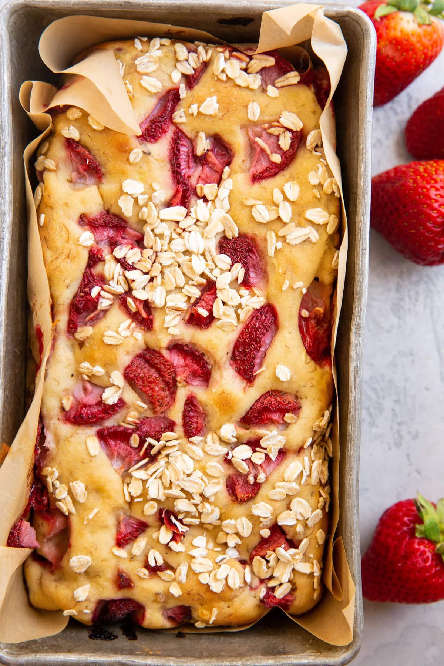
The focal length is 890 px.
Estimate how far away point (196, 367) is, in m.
0.313
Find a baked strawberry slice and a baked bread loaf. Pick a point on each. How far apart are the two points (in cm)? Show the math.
Baked strawberry slice: at (84, 296), depth ≈ 31.1 cm
Baked bread loaf: at (185, 346), depth ≈ 31.3 cm
Offset in the image plane ≈ 3.9 cm
Depth offset = 31.3 − 31.1 = 0.2 cm
Distance = √(offset in the image plane² + depth offset²) = √(3.9² + 0.2²) = 3.9 cm
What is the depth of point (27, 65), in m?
0.321
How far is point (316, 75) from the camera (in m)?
0.324
